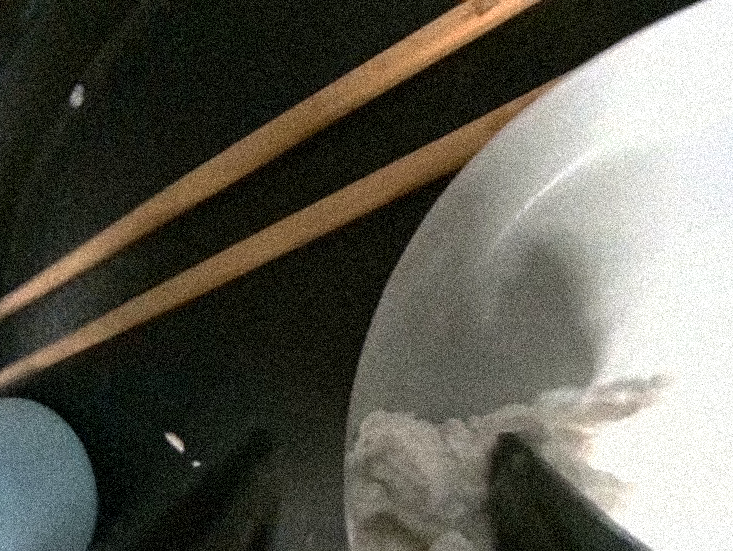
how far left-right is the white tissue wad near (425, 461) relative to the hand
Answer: That's 0.8 cm right.
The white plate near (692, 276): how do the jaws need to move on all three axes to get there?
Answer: Travel 6.1 cm right, 3.0 cm up and 1.7 cm forward.
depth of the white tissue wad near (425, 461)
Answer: Approximately 8.9 cm.
